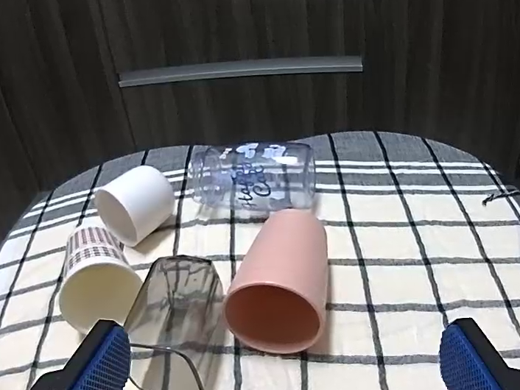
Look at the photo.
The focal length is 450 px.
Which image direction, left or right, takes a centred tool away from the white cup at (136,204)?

right

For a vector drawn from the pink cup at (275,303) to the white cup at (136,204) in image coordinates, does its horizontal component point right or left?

left

